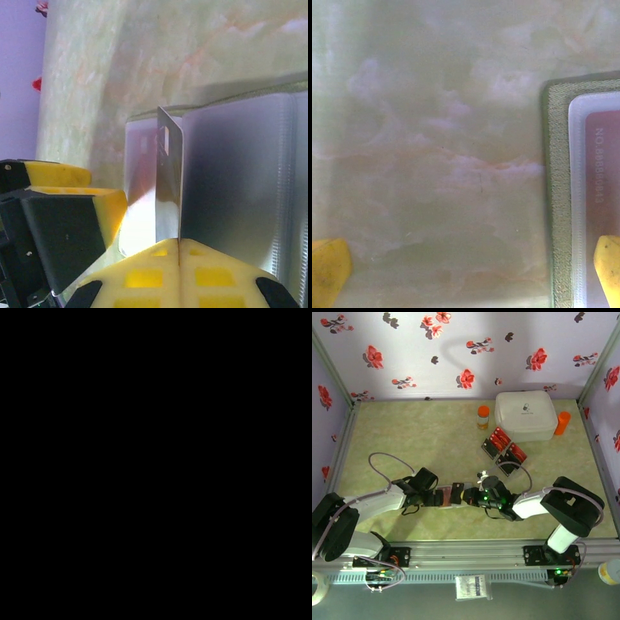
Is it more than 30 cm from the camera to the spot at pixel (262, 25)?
No
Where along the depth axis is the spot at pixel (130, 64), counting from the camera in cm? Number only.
21
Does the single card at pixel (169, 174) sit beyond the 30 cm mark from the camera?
No
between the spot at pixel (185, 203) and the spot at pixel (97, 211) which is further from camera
spot at pixel (97, 211)
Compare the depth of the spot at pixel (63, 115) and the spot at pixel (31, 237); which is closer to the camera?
spot at pixel (31, 237)
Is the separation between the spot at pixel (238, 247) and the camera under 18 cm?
Yes
